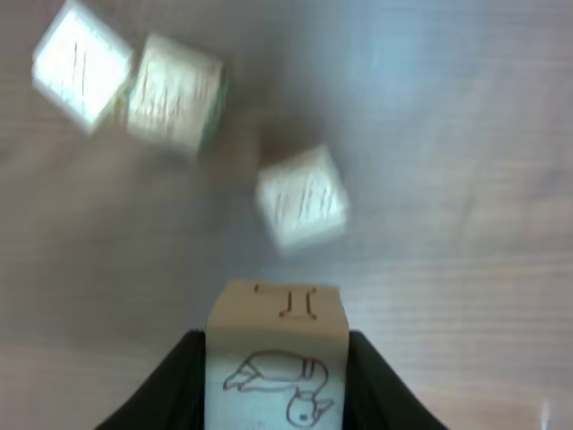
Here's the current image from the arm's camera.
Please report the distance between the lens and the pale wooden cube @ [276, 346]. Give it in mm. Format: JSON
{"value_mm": 79}
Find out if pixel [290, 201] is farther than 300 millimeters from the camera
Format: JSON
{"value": false}
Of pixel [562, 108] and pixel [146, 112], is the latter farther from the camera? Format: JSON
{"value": false}
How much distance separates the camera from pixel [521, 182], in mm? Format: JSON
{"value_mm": 184}
